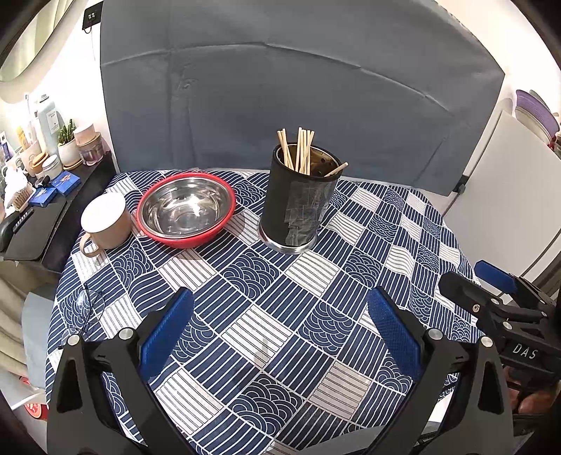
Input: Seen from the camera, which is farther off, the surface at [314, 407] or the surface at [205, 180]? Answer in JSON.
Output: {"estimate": "surface at [205, 180]"}
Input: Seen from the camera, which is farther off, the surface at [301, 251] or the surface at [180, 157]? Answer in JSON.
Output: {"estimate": "surface at [180, 157]"}
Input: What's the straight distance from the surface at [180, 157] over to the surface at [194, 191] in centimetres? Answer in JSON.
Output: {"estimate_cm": 14.9}
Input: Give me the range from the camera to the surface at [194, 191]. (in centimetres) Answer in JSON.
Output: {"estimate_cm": 39.5}
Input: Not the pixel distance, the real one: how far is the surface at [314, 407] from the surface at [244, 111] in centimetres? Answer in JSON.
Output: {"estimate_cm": 54.6}
